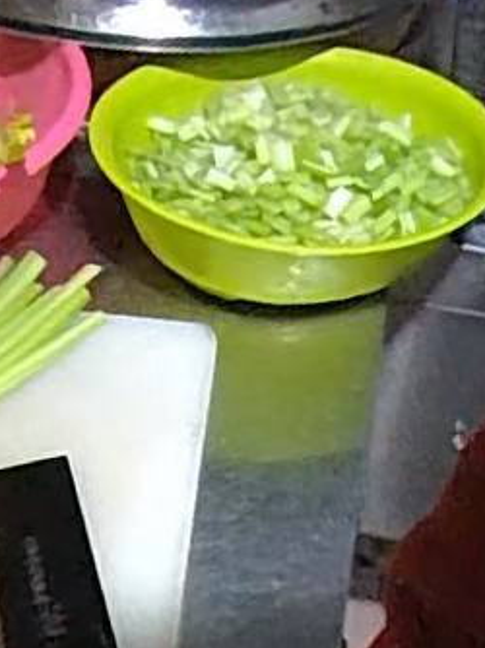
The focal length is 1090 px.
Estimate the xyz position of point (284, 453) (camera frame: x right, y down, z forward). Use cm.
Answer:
(2.9, 9.0, 76.3)

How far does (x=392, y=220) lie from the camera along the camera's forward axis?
82.0cm

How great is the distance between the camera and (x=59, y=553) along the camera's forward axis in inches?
25.58

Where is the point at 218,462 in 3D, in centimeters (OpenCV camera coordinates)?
(-1.6, 9.3, 73.7)

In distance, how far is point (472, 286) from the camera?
951 mm

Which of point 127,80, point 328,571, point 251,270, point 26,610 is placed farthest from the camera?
point 127,80

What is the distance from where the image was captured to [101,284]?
2.747 ft

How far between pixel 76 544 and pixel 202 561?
0.271 feet

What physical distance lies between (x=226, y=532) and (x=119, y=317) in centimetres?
19.9

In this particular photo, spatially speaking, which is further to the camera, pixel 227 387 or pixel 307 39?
pixel 307 39

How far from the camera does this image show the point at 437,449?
3.728 feet

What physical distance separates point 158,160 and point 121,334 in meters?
0.163

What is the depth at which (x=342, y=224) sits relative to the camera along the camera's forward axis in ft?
2.717

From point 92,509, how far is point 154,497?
0.134 feet

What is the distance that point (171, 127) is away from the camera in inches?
35.80

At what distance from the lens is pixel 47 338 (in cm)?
79.0

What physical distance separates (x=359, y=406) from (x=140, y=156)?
0.882 ft

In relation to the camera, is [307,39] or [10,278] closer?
[10,278]

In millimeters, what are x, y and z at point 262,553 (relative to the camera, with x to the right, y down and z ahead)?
(13, 146, 697)

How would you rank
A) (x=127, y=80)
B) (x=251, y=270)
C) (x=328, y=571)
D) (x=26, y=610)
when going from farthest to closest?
1. (x=127, y=80)
2. (x=251, y=270)
3. (x=328, y=571)
4. (x=26, y=610)

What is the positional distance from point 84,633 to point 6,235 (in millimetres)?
361

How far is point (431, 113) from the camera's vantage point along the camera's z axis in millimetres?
927

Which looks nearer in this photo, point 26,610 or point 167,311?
point 26,610
